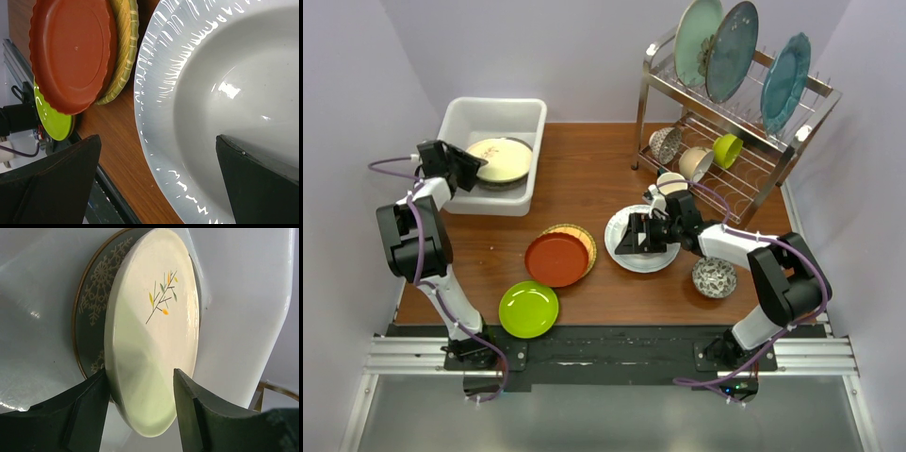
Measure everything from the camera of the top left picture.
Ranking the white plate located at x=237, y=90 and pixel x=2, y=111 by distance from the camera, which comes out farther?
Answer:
Pixel x=2, y=111 is farther.
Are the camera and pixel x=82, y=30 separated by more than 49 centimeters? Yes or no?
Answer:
No
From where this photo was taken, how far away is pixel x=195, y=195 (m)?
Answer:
That's 0.149 meters.
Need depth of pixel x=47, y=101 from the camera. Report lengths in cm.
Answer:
It's 29.2 centimeters away.
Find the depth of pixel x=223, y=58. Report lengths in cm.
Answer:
The depth is 12.9 centimeters.
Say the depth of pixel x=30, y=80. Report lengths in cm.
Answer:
I'd estimate 50.8 centimeters.
